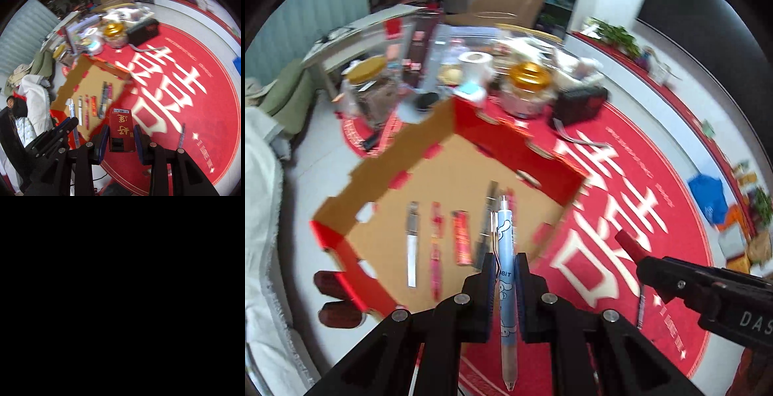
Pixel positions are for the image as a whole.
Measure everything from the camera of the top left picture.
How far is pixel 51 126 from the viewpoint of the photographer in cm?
79.9

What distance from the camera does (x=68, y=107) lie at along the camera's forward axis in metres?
0.397

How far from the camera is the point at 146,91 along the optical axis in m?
0.294

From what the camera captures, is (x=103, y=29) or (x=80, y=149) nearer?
(x=80, y=149)

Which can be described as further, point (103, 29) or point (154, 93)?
point (103, 29)

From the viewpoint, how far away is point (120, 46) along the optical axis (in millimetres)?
356

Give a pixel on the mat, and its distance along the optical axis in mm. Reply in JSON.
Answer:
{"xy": [196, 105], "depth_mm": 228}

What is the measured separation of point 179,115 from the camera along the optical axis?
24.3cm

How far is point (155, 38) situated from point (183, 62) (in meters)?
0.171

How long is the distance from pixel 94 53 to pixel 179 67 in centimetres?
37.8

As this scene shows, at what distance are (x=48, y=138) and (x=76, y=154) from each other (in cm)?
12.2

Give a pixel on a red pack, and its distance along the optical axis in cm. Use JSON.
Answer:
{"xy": [121, 125], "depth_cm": 11.4}

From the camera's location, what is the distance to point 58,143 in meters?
0.097

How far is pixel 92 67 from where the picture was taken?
39.6cm

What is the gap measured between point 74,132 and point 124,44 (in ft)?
1.259

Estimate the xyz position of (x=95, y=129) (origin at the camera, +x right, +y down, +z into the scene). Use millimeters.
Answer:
(-71, 74, 241)

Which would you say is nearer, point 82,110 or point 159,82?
point 159,82

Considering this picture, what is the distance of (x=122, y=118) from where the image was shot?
119 millimetres

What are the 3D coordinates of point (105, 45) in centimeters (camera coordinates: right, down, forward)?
(-8.0, -29.7, 40.8)
